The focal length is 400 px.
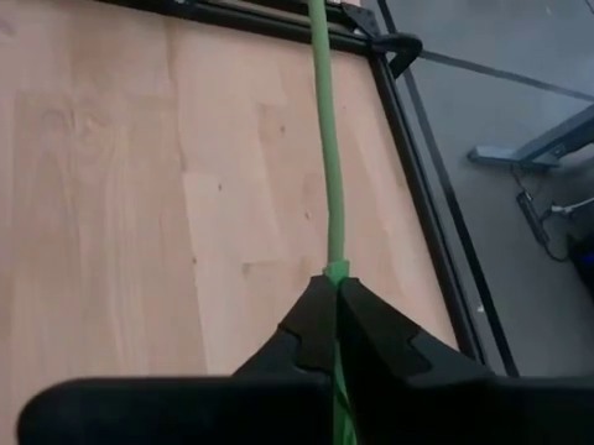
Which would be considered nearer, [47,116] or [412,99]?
[47,116]

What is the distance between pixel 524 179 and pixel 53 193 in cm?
241.3

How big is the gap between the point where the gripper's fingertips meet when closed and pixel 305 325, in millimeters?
34

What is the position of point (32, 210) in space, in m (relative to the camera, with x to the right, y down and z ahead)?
(-0.218, -0.010, 0.329)

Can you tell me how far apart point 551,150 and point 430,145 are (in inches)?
34.14

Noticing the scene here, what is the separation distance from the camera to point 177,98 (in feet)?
1.413

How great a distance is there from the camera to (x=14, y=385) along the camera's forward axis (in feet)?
0.928

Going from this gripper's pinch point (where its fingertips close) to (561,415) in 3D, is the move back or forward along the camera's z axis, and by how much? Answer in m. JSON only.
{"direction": "back", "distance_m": 0.074}

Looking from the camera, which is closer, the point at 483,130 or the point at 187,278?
the point at 187,278

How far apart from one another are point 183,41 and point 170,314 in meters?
0.312

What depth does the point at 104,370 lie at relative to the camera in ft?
1.018

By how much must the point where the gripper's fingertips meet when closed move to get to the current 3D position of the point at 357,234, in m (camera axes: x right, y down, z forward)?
(0.059, -0.005, 0.362)

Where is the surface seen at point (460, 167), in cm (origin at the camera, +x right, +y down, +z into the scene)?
(83.0, -27.8, 202.1)

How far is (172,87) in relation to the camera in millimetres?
433

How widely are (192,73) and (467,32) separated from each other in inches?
104.41

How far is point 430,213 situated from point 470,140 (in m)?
1.848

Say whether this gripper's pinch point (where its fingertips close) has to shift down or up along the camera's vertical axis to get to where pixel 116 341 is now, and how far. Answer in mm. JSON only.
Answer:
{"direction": "down", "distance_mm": 77}

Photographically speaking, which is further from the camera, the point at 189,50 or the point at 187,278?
the point at 189,50

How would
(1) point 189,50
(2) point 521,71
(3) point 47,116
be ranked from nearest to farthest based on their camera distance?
(3) point 47,116, (1) point 189,50, (2) point 521,71

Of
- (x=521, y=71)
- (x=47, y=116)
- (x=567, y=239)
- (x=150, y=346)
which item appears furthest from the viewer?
(x=521, y=71)

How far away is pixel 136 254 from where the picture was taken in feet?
1.159

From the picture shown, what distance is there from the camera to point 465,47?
2.495 m

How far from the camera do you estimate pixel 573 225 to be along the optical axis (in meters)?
2.306

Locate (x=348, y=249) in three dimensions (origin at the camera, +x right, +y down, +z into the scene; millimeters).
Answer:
(59, 30, 457)

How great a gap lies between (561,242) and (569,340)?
1.813ft

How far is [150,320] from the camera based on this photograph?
338 millimetres

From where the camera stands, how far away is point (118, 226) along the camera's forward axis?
1.162ft
